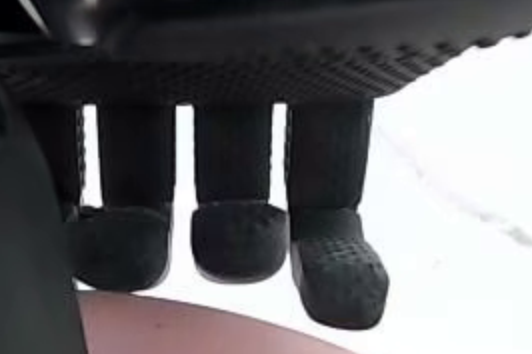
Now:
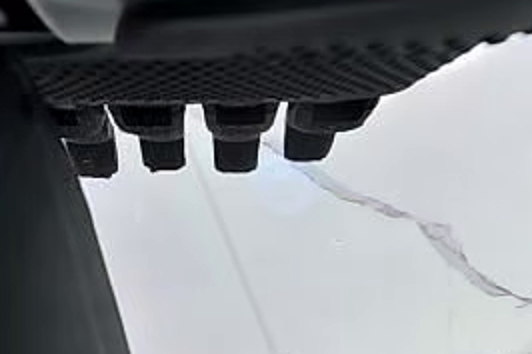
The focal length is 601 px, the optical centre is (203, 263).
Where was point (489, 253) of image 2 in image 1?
out of view
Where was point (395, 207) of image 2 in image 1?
[527, 232]
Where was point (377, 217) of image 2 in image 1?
[498, 241]
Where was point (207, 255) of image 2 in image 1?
hidden
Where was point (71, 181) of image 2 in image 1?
on the gripper
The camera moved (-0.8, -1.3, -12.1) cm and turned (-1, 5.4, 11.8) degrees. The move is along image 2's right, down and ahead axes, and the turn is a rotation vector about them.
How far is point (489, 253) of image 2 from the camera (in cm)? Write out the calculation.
Same point in image 1: out of view, so can't triangulate
Depth ≈ 46.5 cm
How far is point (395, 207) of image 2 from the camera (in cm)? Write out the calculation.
Same point in image 1: (527, 232)
Lens distortion: small
Without the rotation = (527, 232) rotated by (1, -5.4, -11.8) degrees = (445, 166)
Disparity in x = 445 - 395 = 50 px
Pixels from centre = 445 - 203 = 242 px
Depth = (focal length · move right - pixels from centre · move ahead) / disparity = (601 · (-0.8) - 242 · (-12.1)) / 50 = (-480.8 - (-2928.2)) / 50 = 2447.4 / 50 = 48.9 cm
